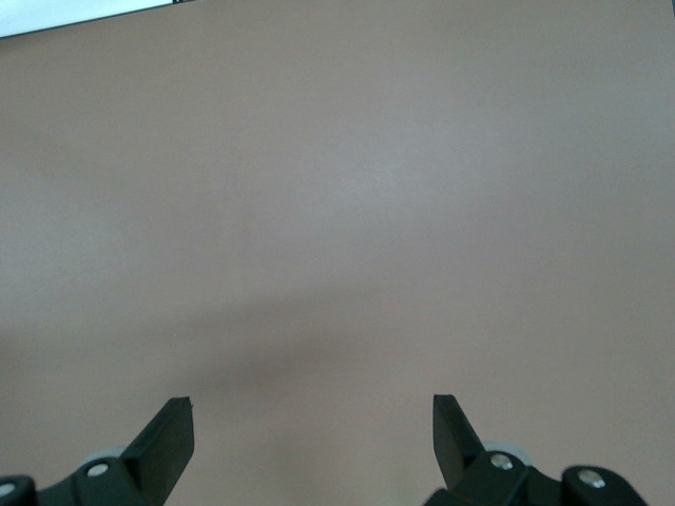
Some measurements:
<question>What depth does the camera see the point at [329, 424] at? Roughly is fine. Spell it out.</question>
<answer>six hundred seventy-four millimetres</answer>
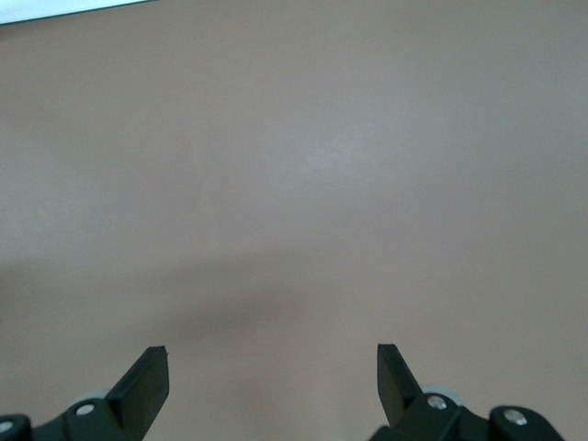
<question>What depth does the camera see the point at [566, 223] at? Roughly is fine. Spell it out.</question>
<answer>six hundred fifty-six millimetres</answer>
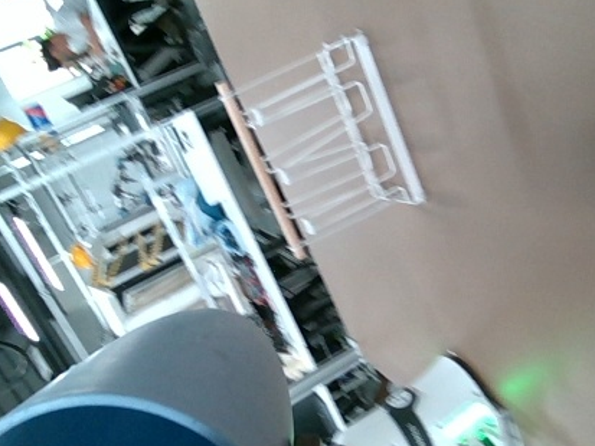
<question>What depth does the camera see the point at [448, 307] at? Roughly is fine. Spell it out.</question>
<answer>eight hundred forty-six millimetres</answer>
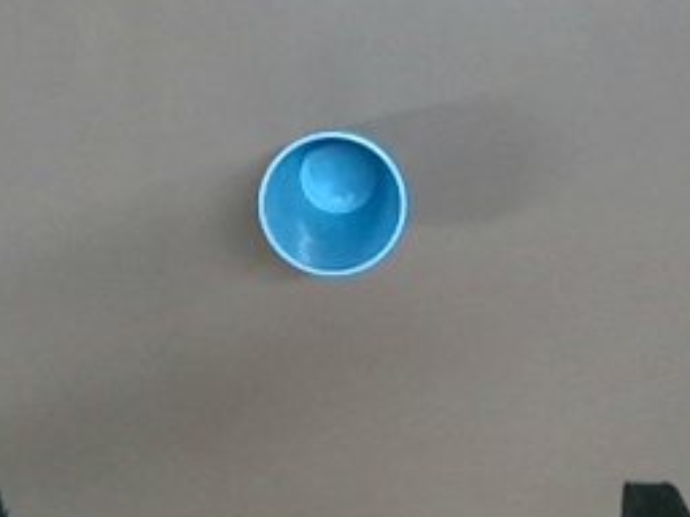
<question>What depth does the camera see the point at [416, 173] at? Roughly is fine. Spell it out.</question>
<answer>six hundred fifty-nine millimetres</answer>
